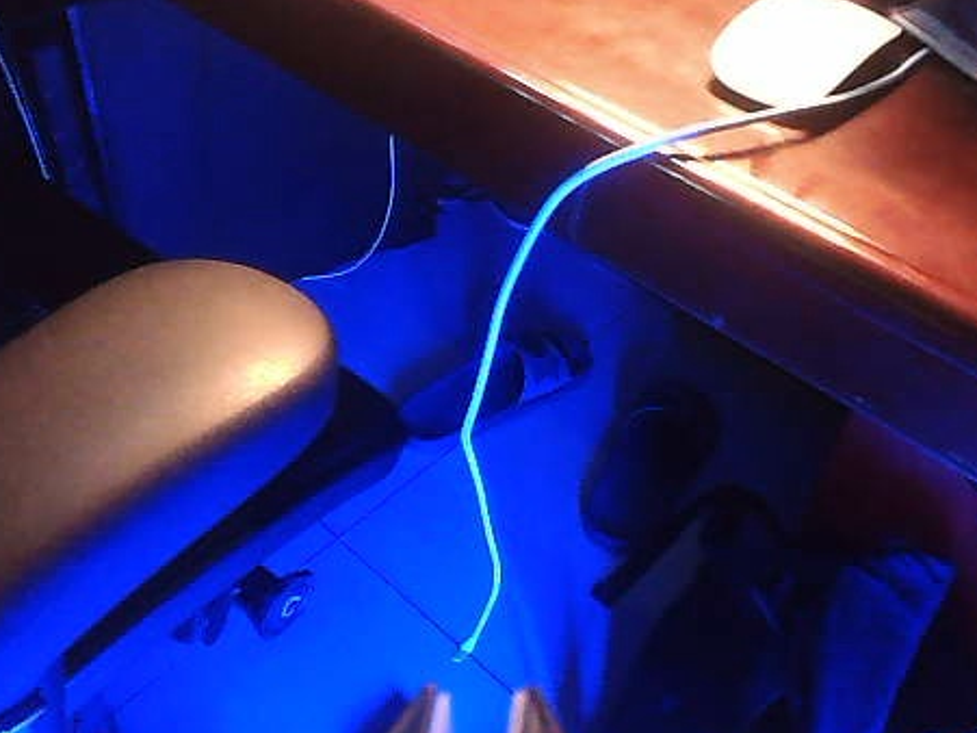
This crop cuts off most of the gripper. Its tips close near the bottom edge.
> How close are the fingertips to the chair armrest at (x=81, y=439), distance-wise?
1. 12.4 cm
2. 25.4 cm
2.
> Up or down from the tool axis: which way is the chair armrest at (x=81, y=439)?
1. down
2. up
1.
